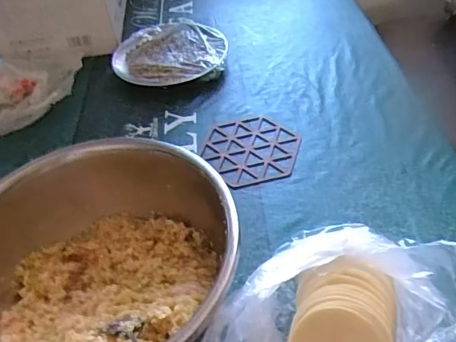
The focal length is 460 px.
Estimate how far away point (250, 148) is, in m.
0.60
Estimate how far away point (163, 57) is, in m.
0.77
